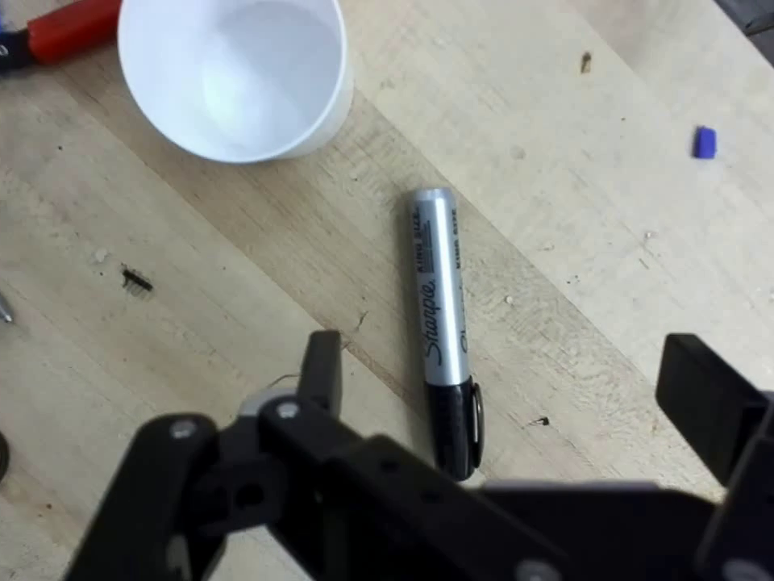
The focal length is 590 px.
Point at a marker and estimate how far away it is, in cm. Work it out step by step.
Pixel: (454, 392)
Opposite edges: (421, 337), (466, 331)
Size in the image = sqrt((466 - 421)^2 + (337 - 331)^2) = 45 px
Physical size ≈ 2.1 cm
Depth = focal length * physical size / size in the image = 590 * 2.1 / 45 = 27.5 cm
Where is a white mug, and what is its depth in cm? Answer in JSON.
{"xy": [235, 63], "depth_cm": 25.7}
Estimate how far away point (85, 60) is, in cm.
26.9
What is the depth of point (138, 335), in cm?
29.3
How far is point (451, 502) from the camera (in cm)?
8.5
